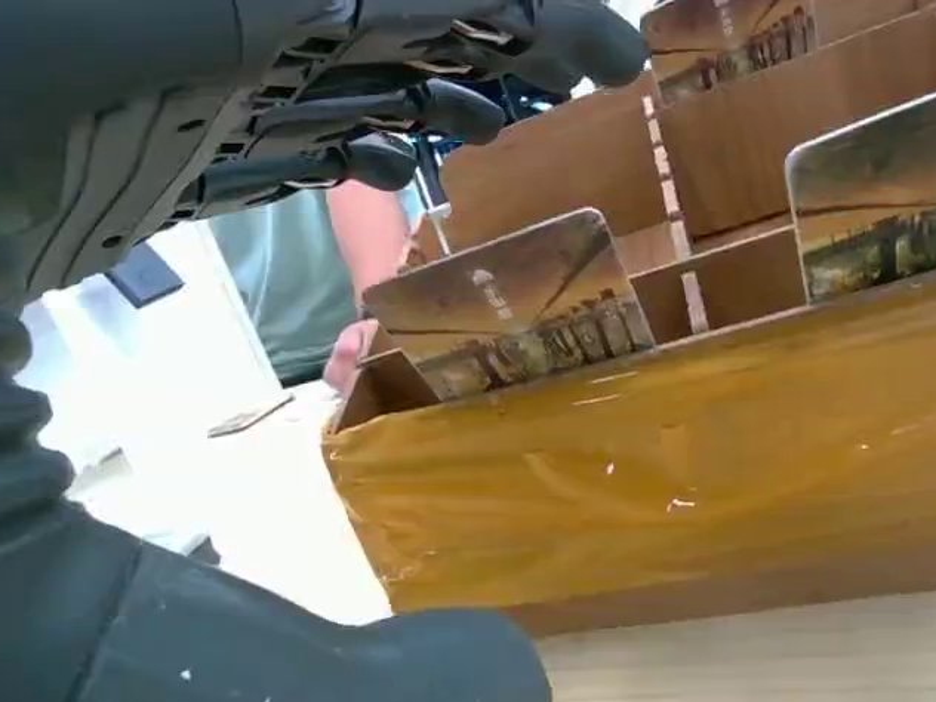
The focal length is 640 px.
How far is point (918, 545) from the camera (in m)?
0.135
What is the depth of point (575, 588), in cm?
15.9
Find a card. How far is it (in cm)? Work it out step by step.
Location: (519, 310)
Endpoints: (405, 353), (625, 274)
Apparent size = √((625 − 405)² + (353 − 274)²) = 234 px
Physical size ≈ 5.2 cm
Distance from the camera = focal length × physical size / apparent size = 640 × 5.2 / 234 = 14.2 cm
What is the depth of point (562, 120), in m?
0.268
